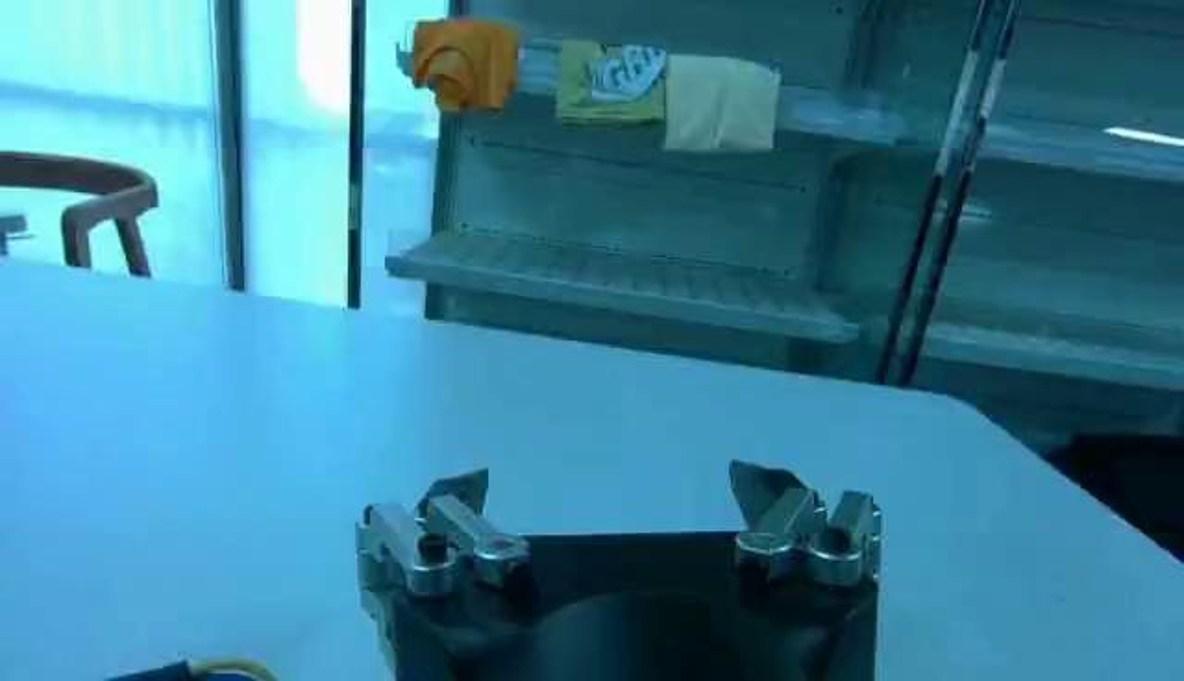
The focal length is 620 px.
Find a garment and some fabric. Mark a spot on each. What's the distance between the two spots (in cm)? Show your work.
Garment: at (467, 50), depth ~ 104.8 cm
Fabric: at (722, 91), depth ~ 105.3 cm
Difference in the image plane ~ 44.5 cm
Depth difference = 105.3 - 104.8 = 0.5 cm
Total distance = sqrt(difference in the image plane**2 + depth difference**2) = sqrt(44.5**2 + 0.5**2) = 44.5 cm
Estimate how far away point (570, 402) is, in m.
0.48
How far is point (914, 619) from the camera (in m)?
0.29
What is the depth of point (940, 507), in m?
0.40
